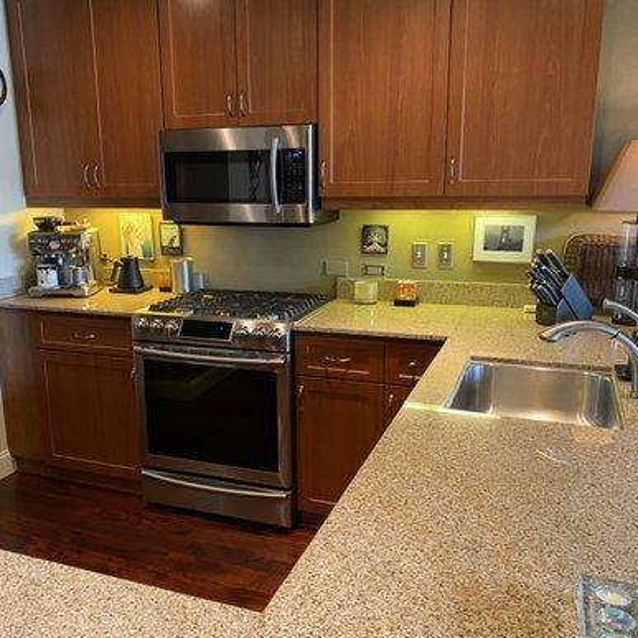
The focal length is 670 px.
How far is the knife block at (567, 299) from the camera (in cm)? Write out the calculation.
Edges: (536, 319), (594, 310)
Actual size: about 22.2 cm
Size in pixels = sqrt((594 - 536)^2 + (319 - 310)^2) = 59 px
Depth = focal length * actual size / size in pixels = 670 * 22.2 / 59 = 252.1 cm
